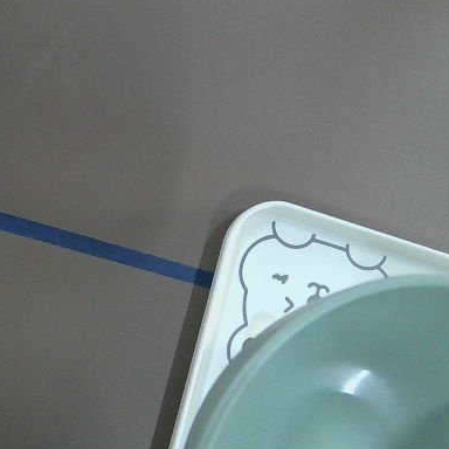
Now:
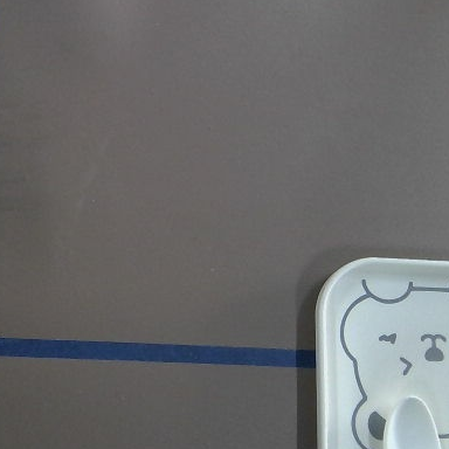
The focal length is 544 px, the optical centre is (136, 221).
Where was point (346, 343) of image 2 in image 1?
[243, 273]
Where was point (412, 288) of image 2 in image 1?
[313, 239]
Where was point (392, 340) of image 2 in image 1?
[283, 280]
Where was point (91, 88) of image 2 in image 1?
out of view
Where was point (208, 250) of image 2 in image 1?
[142, 159]
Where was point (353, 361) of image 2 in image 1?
[244, 290]
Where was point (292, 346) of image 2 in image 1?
[195, 265]
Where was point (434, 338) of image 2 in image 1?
[319, 287]
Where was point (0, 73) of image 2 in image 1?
out of view
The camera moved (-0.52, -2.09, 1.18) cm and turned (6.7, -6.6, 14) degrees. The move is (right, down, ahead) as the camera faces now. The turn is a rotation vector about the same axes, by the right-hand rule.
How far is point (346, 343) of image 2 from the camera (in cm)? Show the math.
In image 1: (243, 273)
Lens distortion: small
Without the rotation = (243, 273) rotated by (-6.7, 6.6, -14) degrees = (330, 303)
Disparity in y = 303 − 343 = -40 px
Pixels from centre = 303 − 221 = 82 px
Depth = (focal length × move down − pixels from centre × move ahead) ÷ disparity = (544 × (-2.09) − 82 × 1.18) ÷ (-40) = (-1136.96 − 96.76) ÷ (-40) = -1233.72 ÷ (-40) = 30.8 cm
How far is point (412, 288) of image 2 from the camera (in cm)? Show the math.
In image 1: (313, 239)
Lens distortion: small
Without the rotation = (313, 239) rotated by (-6.7, 6.6, -14) degrees = (393, 251)
Disparity in y = 251 − 288 = -37 px
Pixels from centre = 251 − 221 = 30 px
Depth = (focal length × move down − pixels from centre × move ahead) ÷ disparity = (544 × (-2.09) − 30 × 1.18) ÷ (-37) = (-1136.96 − 35.4) ÷ (-37) = -1172.36 ÷ (-37) = 31.7 cm
